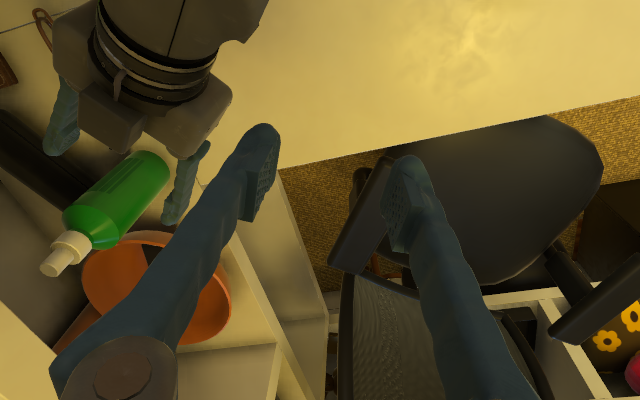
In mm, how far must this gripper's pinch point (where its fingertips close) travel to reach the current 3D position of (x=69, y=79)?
181

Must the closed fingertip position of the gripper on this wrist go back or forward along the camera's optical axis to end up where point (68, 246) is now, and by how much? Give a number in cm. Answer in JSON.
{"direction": "forward", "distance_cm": 17.5}

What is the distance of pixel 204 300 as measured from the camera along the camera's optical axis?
628 mm

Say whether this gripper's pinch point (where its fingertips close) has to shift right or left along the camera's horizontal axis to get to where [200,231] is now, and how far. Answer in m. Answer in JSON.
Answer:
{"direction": "left", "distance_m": 0.041}

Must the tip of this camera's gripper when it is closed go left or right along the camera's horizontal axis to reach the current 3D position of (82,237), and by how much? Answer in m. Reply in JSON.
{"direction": "left", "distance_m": 0.247}

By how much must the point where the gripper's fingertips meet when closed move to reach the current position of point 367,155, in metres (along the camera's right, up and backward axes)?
(0.162, 0.144, -1.093)

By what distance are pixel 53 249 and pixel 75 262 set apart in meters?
0.02

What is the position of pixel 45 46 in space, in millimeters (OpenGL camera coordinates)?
(-327, 183, -426)

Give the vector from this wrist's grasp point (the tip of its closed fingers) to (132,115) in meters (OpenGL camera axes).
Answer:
(-0.116, 0.035, -0.034)

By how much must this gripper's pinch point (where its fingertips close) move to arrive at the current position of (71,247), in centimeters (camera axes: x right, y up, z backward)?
(-25.0, -6.1, -17.5)

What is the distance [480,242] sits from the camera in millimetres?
833

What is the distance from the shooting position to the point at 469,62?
1.335 ft

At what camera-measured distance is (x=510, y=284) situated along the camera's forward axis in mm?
1164

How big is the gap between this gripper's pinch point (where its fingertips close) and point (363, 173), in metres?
0.66

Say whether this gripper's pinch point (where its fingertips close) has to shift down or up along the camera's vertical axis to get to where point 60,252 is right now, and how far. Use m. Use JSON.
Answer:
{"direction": "down", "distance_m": 0.065}

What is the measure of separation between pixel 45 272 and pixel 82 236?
0.04m

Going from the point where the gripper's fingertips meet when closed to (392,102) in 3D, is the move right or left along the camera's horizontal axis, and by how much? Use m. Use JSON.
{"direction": "right", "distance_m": 0.083}

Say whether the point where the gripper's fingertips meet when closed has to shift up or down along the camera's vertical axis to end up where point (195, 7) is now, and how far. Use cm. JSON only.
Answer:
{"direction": "up", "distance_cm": 7.1}

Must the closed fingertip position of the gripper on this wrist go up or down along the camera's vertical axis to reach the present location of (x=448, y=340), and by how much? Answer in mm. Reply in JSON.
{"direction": "down", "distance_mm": 54}

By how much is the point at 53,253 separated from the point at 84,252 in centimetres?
2.6
